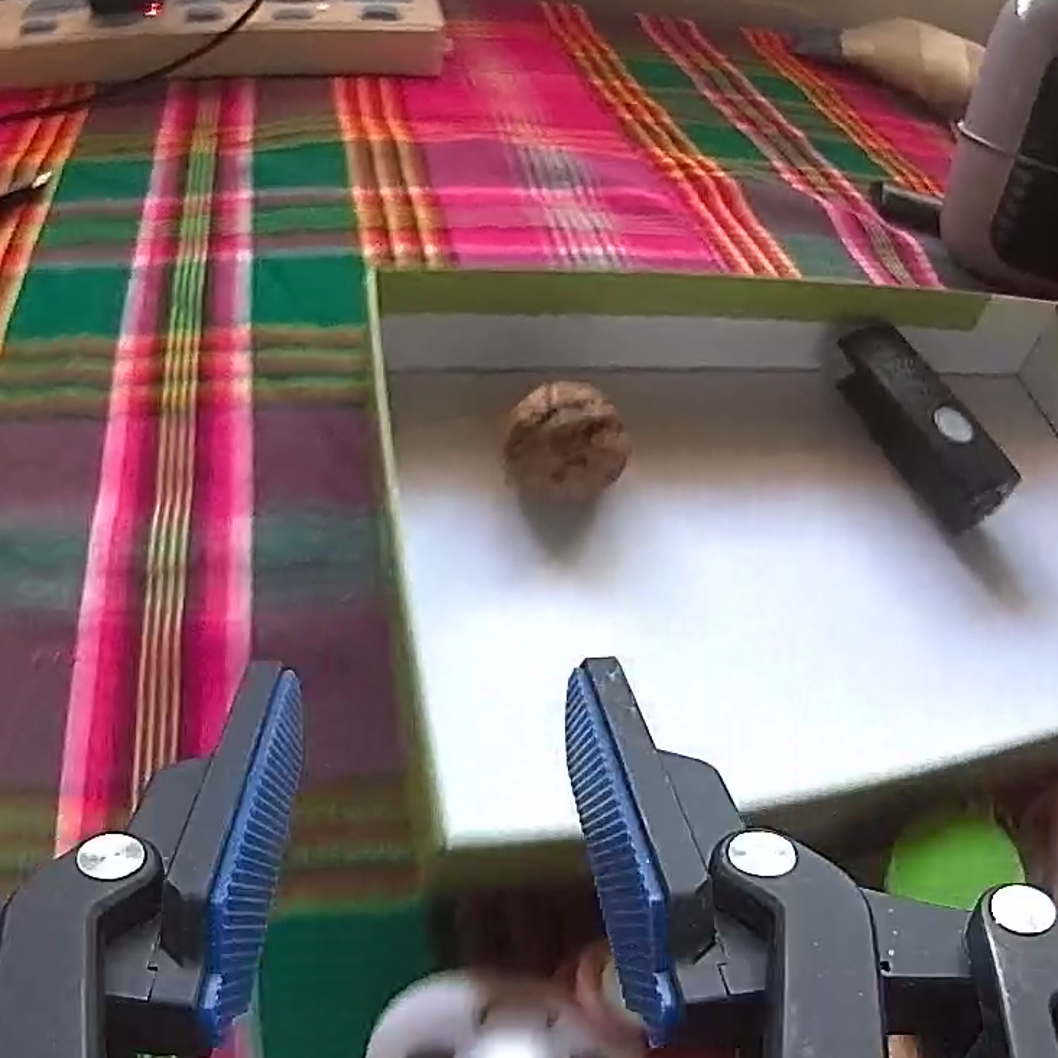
Query: To make the walnut at pixel (x=570, y=444) bump the power strip at pixel (x=360, y=26) by a sideways shove, should the shove go leftward or rightward, as the camera sees it?
Result: Leftward.
Query: Suppose the walnut at pixel (x=570, y=444) stays put and the black remote at pixel (x=915, y=418) gets nudged toward it. Seen from the camera, does the black remote at pixel (x=915, y=418) slide right or left?
Result: Left.
Query: Reading the photo as a north-up map, which of the black remote at pixel (x=915, y=418) or the power strip at pixel (x=360, y=26) would you reach first when walking in from its northern edge?
Result: The power strip.
Query: If the arm must stay on the far side of the black remote at pixel (x=915, y=418) from the power strip at pixel (x=360, y=26), which side of the black remote at pixel (x=915, y=418) should it be on, left or right?
Result: Right.
